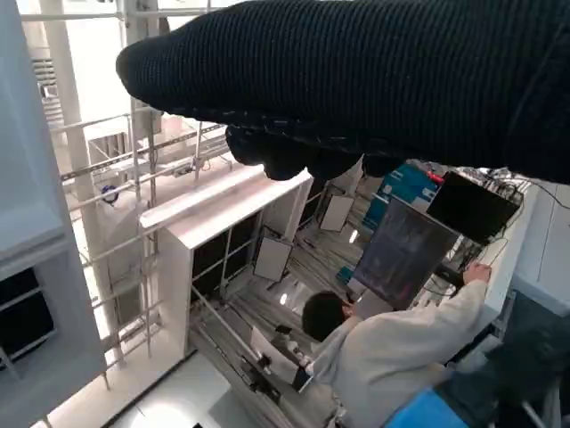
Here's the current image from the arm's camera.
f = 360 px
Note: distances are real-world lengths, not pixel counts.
> Based on this photo, what's the distance between the spot at pixel (475, 94) and the spot at pixel (389, 394)?
117.1 centimetres.
> What is the Euclidean distance between the spot at pixel (340, 69) and the spot at pixel (430, 78)?
1.5 centimetres.
> How far off is the spot at pixel (370, 38) from the spot at pixel (338, 89)?
1.0 centimetres.
> What depth does the camera see the spot at pixel (430, 78) at?
5.7 centimetres.
> Range to the spot at pixel (201, 37)?
7.5 centimetres.
> Can you tell how far the spot at pixel (338, 89) is from the camera?
6.5 centimetres.
> depth of the spot at pixel (370, 38)
6.0 centimetres.
> How much distance separates the camera from the spot at pixel (475, 94)?
5.5 centimetres.
